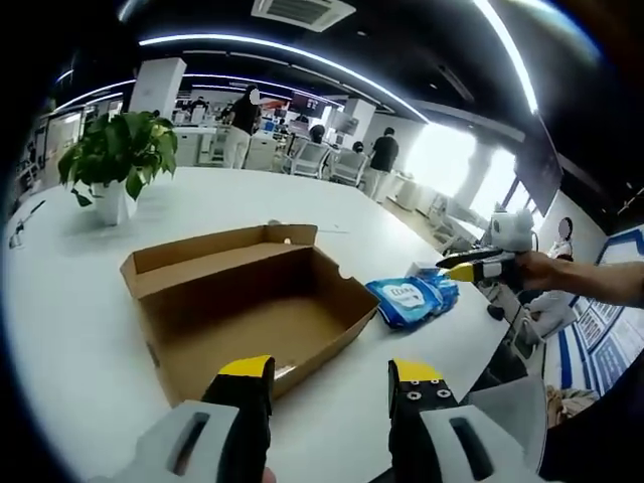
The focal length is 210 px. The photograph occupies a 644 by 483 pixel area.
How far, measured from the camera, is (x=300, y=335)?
31.0 centimetres

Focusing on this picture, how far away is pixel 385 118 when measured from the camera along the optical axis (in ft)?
15.267

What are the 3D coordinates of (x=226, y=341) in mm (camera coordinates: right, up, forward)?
(-146, -113, 256)

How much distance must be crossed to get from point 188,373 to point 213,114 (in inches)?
210.96

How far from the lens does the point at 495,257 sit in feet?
0.895

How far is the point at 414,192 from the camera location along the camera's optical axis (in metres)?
3.844

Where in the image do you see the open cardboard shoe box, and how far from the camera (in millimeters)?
(242, 307), 311 millimeters

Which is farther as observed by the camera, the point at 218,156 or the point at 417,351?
the point at 218,156

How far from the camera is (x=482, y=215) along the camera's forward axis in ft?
10.671

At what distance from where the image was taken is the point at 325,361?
10.99 inches

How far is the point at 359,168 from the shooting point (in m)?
2.992

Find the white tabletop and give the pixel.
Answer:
(60, 303)

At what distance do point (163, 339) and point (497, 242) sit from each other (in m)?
0.544

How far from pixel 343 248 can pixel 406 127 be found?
17.257 feet

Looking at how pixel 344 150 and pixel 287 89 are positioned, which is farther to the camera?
pixel 287 89

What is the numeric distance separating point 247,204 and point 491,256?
25.43 inches

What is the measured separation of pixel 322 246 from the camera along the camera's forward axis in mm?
554

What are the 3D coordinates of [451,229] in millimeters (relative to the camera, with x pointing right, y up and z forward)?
(1389, 356, 2168)

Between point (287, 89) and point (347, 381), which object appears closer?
point (347, 381)
